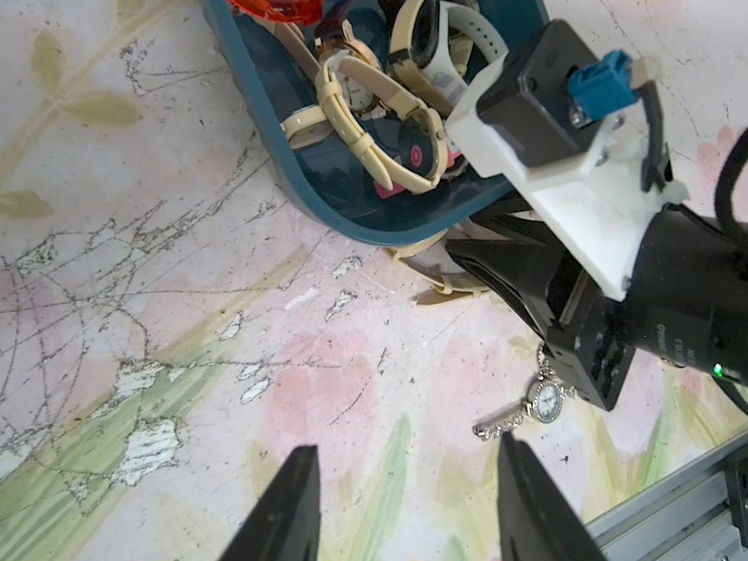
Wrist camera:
Question: Say how far the tool tip is from the beige-strapped watch at (438, 288). Report lengths in millimeters.
Answer: 175mm.

